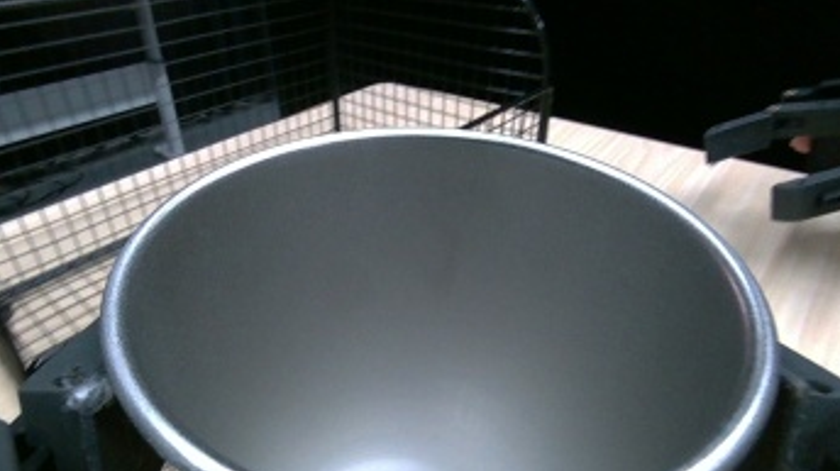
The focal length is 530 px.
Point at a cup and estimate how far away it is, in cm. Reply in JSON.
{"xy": [440, 320], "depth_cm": 11.4}
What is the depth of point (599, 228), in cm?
8.5
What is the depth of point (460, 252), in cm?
10.2
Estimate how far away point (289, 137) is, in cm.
55.6
